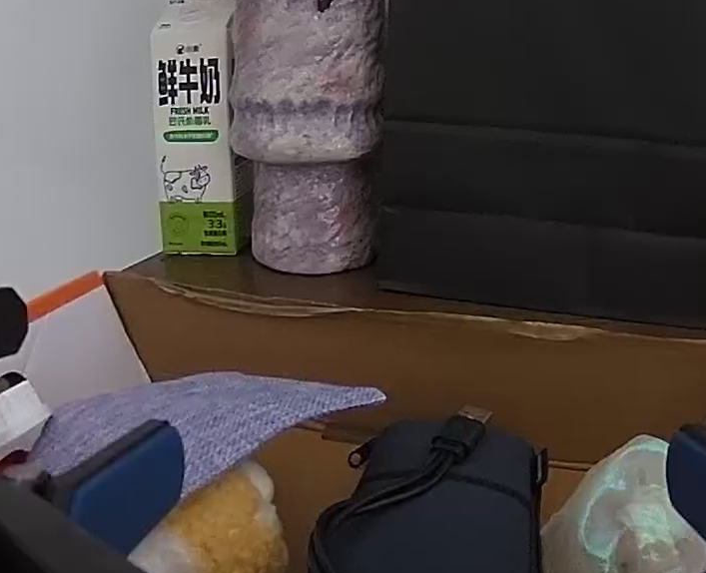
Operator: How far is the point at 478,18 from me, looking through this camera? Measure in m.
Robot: The point at 478,18 sits about 0.485 m away.
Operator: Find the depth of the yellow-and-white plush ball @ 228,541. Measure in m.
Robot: The camera is 0.221 m from the yellow-and-white plush ball @ 228,541.
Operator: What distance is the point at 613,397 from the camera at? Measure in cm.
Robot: Close to 30.9 cm.
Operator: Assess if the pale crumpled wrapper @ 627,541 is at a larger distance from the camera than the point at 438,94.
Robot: No
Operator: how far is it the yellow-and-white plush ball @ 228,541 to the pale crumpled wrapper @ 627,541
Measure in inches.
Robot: It comes to 4.9 in.
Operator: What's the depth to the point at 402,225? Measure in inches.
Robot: Its depth is about 21.5 in.
